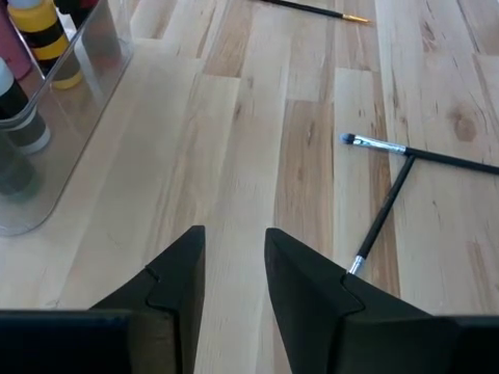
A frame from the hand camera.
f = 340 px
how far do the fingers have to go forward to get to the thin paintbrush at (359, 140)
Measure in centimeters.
17.9cm
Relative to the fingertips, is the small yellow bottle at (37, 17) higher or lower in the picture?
higher
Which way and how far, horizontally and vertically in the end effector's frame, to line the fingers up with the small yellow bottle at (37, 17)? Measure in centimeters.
13.8cm to the left, 9.2cm up
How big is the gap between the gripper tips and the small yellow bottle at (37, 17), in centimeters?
24.6cm
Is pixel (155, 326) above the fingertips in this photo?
no
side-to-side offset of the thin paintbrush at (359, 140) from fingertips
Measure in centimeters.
11.4cm to the right
